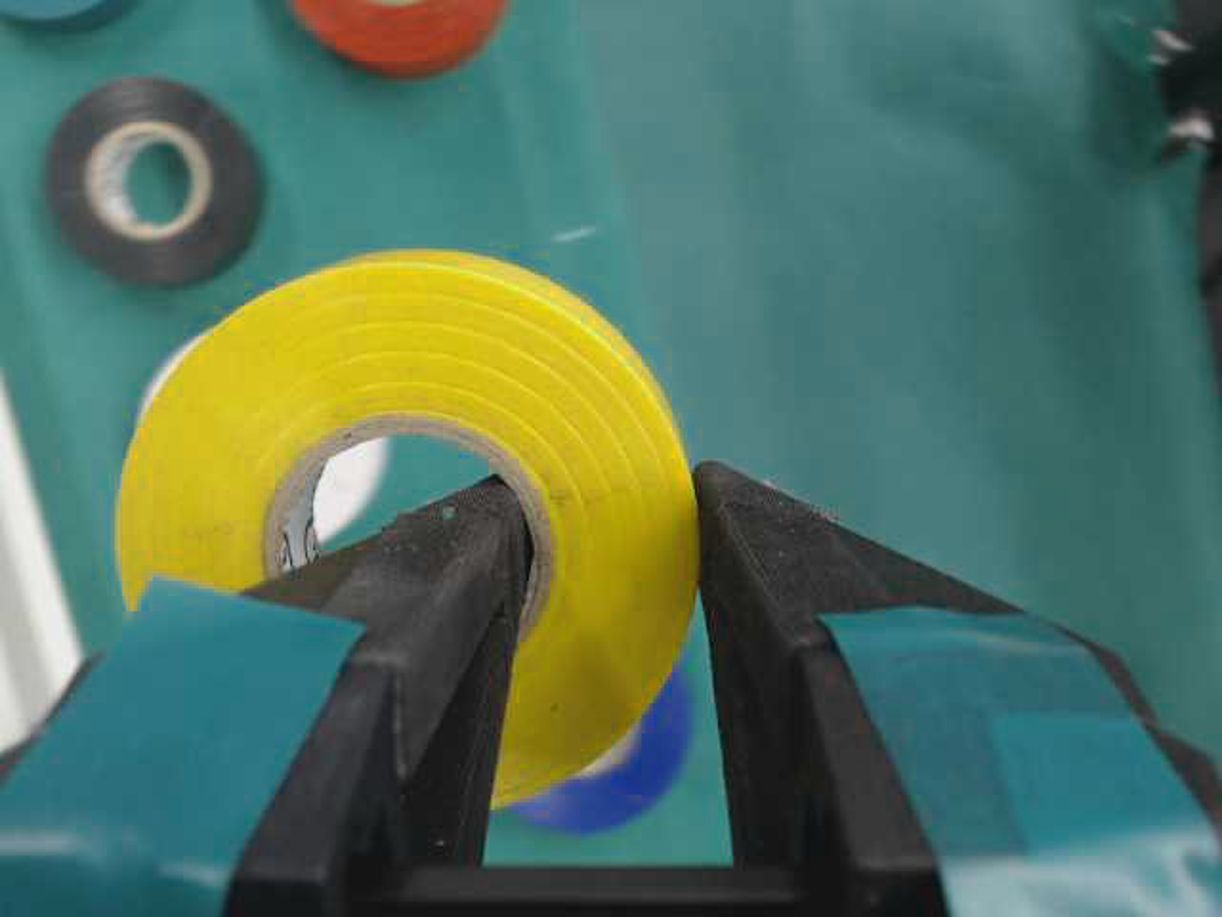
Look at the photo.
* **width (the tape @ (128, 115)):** 7.0 cm.
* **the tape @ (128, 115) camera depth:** 39.4 cm.
